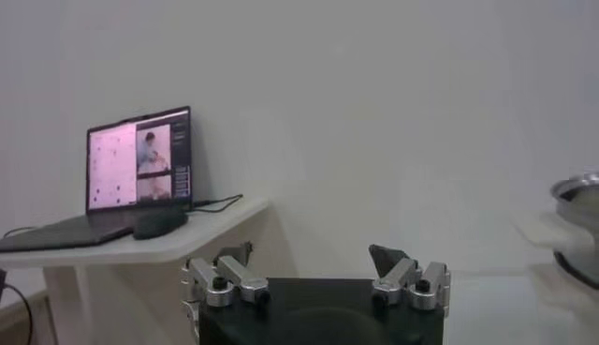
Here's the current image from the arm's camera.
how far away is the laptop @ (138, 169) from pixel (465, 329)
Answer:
Close to 79.1 cm.
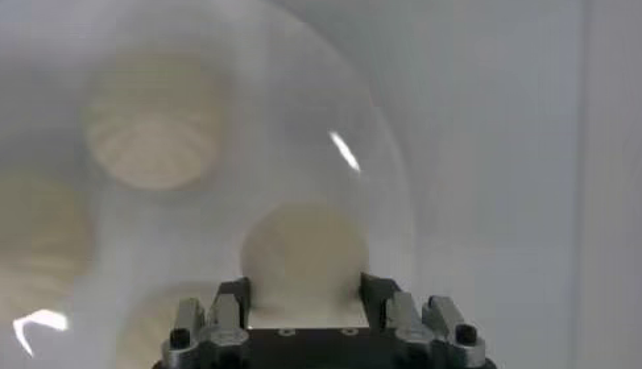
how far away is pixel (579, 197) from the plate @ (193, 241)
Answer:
Close to 33.1 cm.
